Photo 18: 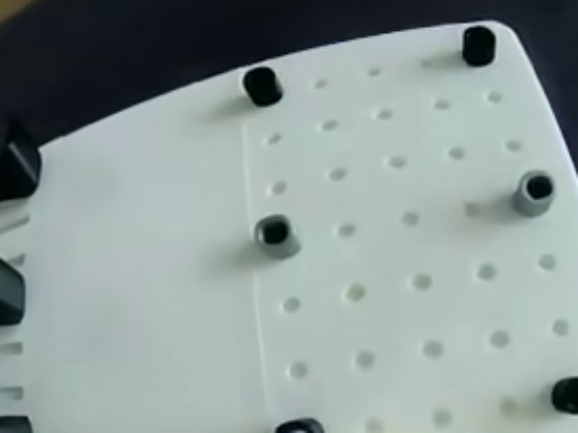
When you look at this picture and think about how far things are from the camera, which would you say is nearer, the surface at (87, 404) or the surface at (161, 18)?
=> The surface at (87, 404)
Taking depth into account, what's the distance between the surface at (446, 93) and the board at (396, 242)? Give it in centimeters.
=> About 6.1 cm
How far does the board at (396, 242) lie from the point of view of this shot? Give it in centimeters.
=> About 13.5 cm
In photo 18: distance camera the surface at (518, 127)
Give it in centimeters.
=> About 13.9 cm
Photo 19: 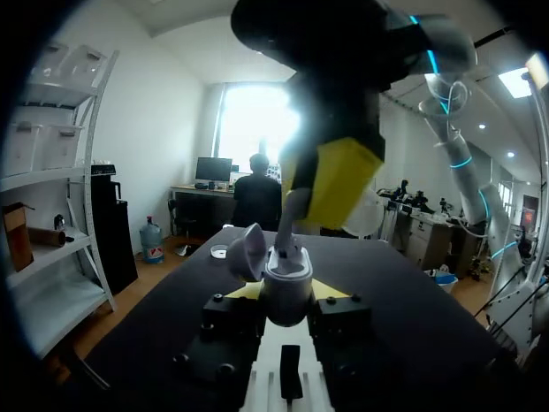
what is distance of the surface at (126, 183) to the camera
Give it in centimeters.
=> About 153.1 cm
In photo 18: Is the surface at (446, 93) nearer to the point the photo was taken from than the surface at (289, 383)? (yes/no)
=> No
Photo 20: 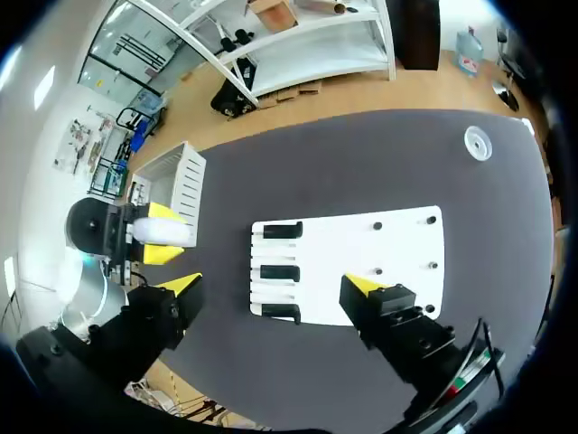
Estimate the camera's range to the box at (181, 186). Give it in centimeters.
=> About 36.3 cm
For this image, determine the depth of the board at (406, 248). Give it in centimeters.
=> About 20.6 cm
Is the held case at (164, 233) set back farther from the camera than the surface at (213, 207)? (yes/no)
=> No
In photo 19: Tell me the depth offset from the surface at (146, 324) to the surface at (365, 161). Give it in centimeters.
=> About -12.4 cm
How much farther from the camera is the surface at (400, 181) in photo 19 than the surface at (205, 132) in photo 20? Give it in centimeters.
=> 75.5 cm
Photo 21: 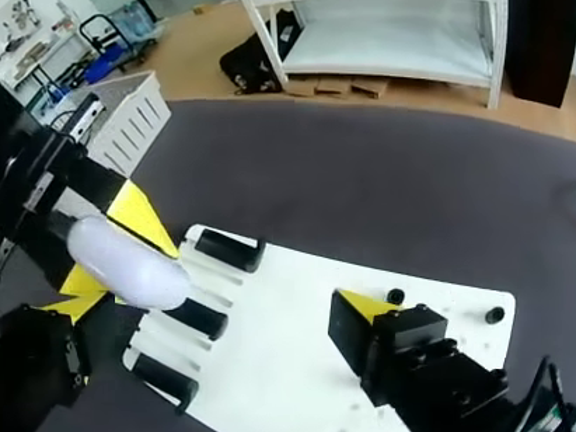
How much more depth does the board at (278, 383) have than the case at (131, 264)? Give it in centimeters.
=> About 9.1 cm
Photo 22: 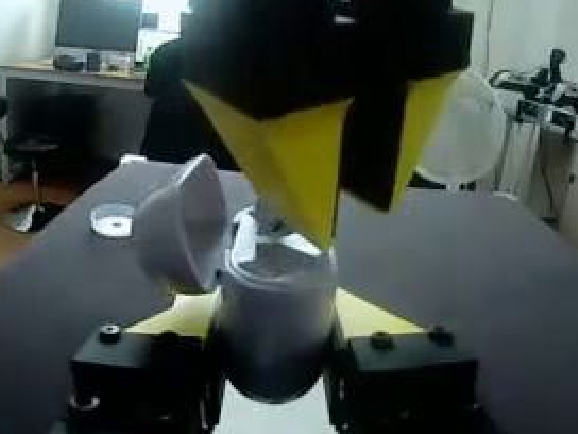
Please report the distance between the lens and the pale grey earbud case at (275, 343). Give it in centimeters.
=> About 9.4 cm
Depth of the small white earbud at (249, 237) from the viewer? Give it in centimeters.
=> About 10.0 cm
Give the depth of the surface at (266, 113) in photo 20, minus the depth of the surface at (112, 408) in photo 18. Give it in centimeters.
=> 127.0 cm
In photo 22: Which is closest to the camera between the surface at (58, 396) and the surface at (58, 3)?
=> The surface at (58, 396)
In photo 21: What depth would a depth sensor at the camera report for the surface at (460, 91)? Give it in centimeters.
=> About 122.0 cm
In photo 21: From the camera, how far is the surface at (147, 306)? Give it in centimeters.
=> About 10.5 cm
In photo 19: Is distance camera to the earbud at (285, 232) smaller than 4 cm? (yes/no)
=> No
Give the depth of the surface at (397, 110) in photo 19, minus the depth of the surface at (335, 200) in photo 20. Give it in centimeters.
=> 205.7 cm
